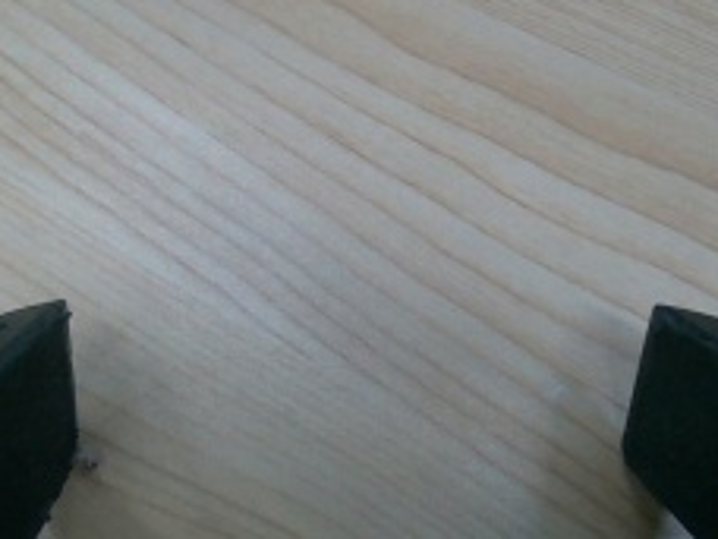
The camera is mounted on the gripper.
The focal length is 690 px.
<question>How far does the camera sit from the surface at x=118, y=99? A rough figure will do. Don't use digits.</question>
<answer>Thirteen centimetres</answer>
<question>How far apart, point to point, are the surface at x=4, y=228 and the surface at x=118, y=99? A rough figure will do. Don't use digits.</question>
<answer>Three centimetres</answer>
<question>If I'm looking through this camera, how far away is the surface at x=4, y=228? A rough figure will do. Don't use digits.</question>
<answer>Eleven centimetres</answer>
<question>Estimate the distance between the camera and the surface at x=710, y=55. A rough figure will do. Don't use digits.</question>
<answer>Fifteen centimetres</answer>
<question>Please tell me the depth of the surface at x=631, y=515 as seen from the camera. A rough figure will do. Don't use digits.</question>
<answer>Ten centimetres</answer>
